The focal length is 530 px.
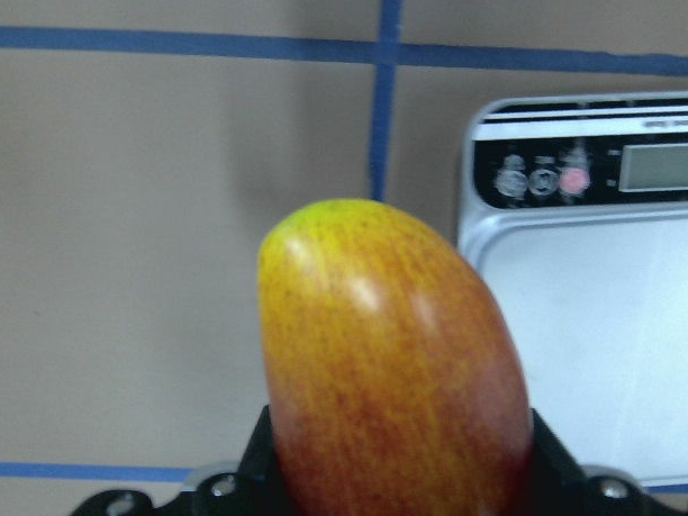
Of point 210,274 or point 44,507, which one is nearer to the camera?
point 210,274

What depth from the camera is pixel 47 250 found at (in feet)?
0.91

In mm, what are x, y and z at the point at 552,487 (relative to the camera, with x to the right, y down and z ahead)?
(46, 50, 114)

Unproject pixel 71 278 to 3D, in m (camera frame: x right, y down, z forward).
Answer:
(-0.145, 0.011, 0.282)

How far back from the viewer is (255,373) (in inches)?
11.89

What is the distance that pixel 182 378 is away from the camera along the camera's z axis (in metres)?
0.30

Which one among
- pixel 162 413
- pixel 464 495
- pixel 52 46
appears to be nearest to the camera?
pixel 464 495

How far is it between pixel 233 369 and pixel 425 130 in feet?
0.55

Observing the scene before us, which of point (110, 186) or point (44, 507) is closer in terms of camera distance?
point (110, 186)

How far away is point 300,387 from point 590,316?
0.647 ft

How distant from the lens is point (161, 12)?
0.24 meters

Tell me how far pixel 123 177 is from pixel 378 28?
0.14 meters

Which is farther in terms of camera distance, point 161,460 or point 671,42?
point 161,460

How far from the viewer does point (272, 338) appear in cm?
12.6

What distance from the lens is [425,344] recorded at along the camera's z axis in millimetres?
115

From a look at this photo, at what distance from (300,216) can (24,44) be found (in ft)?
0.65

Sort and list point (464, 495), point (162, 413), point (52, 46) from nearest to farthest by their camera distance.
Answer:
point (464, 495) < point (52, 46) < point (162, 413)

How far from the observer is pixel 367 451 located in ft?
0.37

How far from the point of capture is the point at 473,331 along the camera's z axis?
121mm

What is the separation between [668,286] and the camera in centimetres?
26.1

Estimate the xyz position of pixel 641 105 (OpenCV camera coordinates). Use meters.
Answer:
(0.138, -0.071, 0.242)

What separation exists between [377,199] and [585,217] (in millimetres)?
102

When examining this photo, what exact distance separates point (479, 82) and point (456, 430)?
0.637ft
